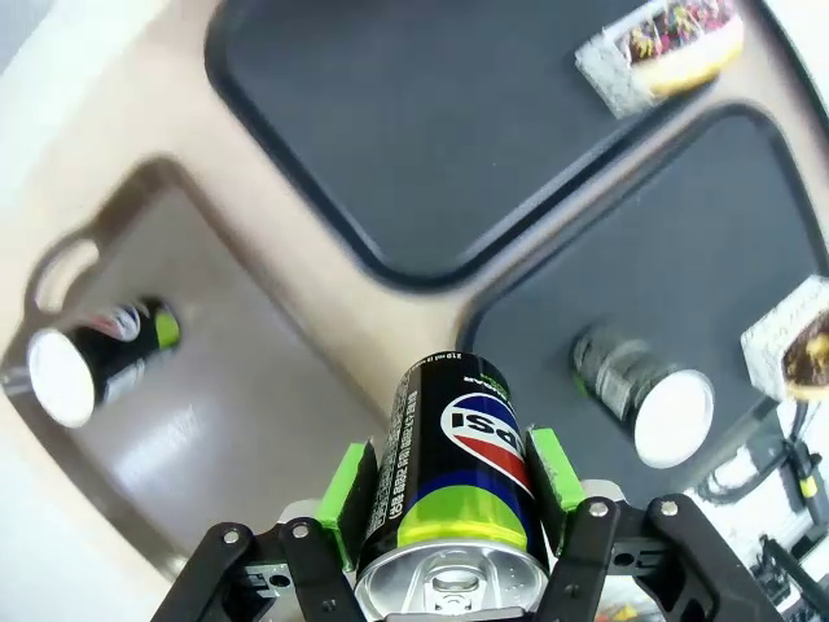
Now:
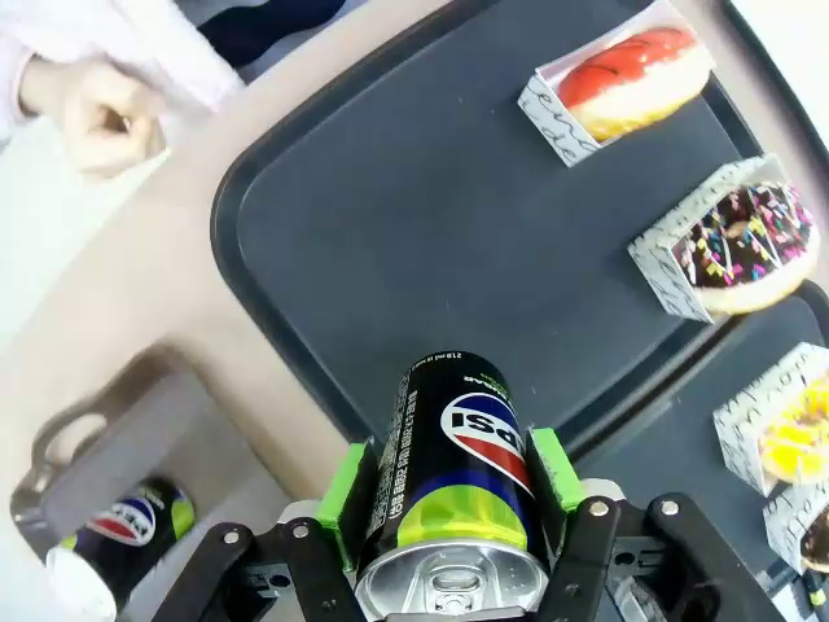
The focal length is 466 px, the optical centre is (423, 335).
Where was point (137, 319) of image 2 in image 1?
[133, 147]
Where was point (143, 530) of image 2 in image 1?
[127, 328]
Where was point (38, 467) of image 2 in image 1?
[29, 319]
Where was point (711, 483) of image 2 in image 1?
[682, 296]
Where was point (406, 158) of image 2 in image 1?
out of view
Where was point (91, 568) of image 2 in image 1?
[72, 345]
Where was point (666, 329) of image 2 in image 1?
[616, 130]
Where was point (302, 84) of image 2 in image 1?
out of view
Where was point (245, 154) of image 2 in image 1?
out of view
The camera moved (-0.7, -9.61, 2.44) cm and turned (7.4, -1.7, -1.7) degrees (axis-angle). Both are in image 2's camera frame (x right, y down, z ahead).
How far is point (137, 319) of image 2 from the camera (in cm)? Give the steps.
Same point in image 1: (133, 147)
Lens distortion: too large to triangulate
Estimated depth ≈ 27.8 cm
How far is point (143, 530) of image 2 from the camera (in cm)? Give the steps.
Same point in image 1: (127, 328)
Lens distortion: too large to triangulate
Estimated depth ≈ 23.2 cm
